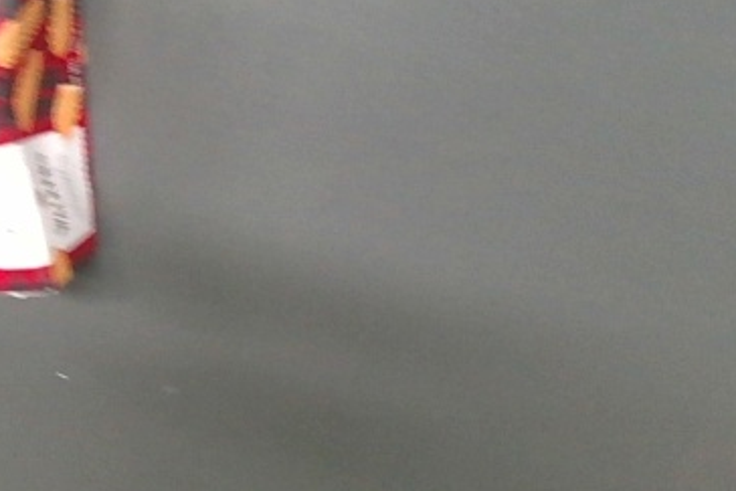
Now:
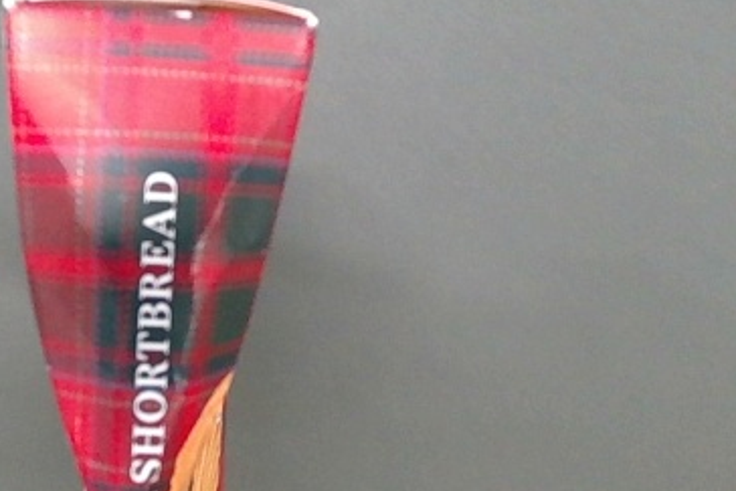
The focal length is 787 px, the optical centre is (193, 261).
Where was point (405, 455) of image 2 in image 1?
[265, 270]
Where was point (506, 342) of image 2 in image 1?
[330, 178]
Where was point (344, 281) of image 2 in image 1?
[207, 137]
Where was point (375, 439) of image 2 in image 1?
[241, 258]
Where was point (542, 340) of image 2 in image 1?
[357, 175]
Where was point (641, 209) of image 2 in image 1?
[419, 71]
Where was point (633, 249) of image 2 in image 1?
[417, 102]
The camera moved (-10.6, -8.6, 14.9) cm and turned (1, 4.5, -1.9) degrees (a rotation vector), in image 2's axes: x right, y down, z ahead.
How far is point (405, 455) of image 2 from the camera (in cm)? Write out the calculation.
Match in image 1: (265, 270)
Lens distortion: small
Without the rotation = (265, 270) rotated by (-1, -4.5, 1.9) degrees = (202, 285)
Disparity in x = 202 - 405 = -203 px
Pixels from centre = 202 - 193 = 9 px
Depth = (focal length * move right - pixels from centre * move ahead) / disparity = (787 * (-10.6) - 9 * 14.9) / (-203) = (-8342.2 - 134.1) / (-203) = -8476.3 / (-203) = 41.8 cm
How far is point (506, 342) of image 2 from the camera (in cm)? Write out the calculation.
Match in image 1: (330, 178)
Lens distortion: small
Without the rotation = (330, 178) rotated by (-1, -4.5, 1.9) degrees = (269, 196)
Disparity in x = 269 - 506 = -237 px
Pixels from centre = 269 - 193 = 76 px
Depth = (focal length * move right - pixels from centre * move ahead) / disparity = (787 * (-10.6) - 76 * 14.9) / (-237) = (-8342.2 - 1132.4) / (-237) = -9474.6 / (-237) = 40.0 cm
